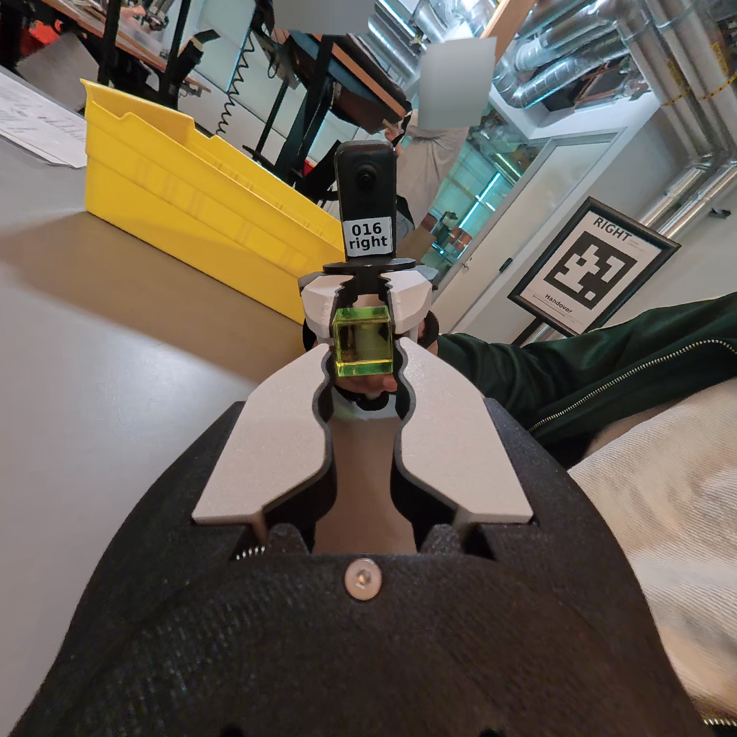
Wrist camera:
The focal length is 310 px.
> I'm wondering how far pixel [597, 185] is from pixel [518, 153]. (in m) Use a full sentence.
The direct distance between pixel [518, 153] and pixel [597, 185] works out to 2.07 m.
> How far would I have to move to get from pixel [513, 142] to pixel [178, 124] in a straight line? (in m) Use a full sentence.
The real-world distance between pixel [513, 142] and pixel [178, 124] is approximately 5.13 m.
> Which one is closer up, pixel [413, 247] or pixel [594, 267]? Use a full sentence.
Of pixel [413, 247] and pixel [594, 267], the lower depth value goes to pixel [594, 267].
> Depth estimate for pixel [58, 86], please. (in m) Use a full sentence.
The camera depth at pixel [58, 86] is 2.08 m.
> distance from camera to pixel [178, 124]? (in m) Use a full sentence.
Pixel [178, 124] is at a depth of 0.38 m.
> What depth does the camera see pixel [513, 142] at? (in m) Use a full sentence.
In camera coordinates, pixel [513, 142] has a depth of 4.14 m.
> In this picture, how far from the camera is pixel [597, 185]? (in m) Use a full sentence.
From the look of it, pixel [597, 185] is 2.53 m from the camera.
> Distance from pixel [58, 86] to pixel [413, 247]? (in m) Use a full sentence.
Between pixel [413, 247] and pixel [58, 86], the distance is 3.58 m.
